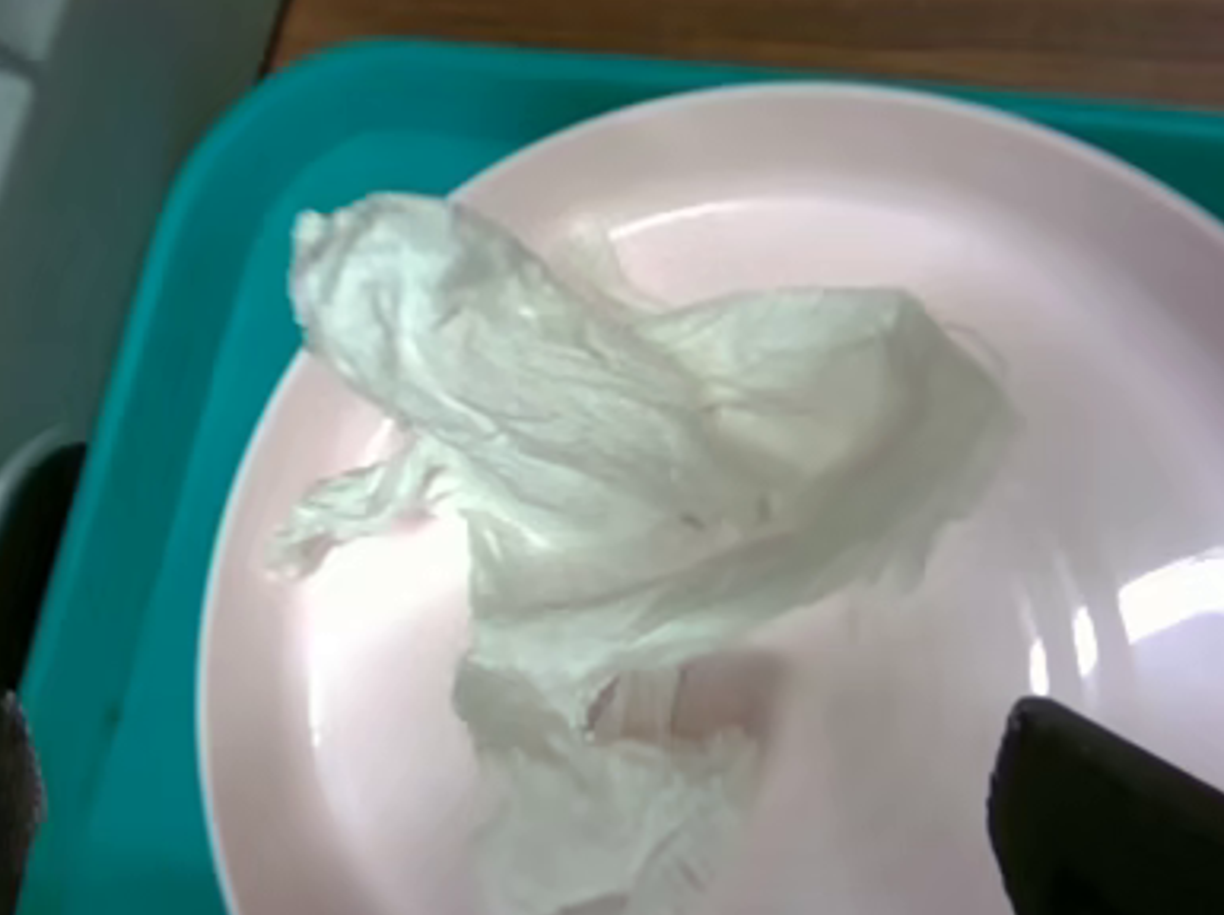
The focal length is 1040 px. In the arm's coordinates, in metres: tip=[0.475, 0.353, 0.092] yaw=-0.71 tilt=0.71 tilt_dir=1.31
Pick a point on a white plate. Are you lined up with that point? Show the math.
White plate: pixel (1206, 573)
Spot straight below the gripper: (688, 675)
Gap right in the image ~ 0.076 m
Gap up in the image ~ 0.017 m
Image right, in the arm's axes = (cos(yaw), sin(yaw)) = (cos(-0.71), sin(-0.71)) = (0.758, -0.652)
Image up, in the arm's axes = (-sin(yaw), cos(yaw)) = (0.652, 0.758)
Move = gap right * image right + gap up * image up = 0.076 * (0.758, -0.652) + 0.017 * (0.652, 0.758) = (0.069, -0.037) m
Goal = tip + move = (0.475, 0.353) + (0.069, -0.037) = (0.544, 0.316) m
Distance to move = sqrt(0.069**2 + (-0.037)**2) = 0.078 m
Lined up (within 0.02 m)? 0.078 >= 0.02, so no
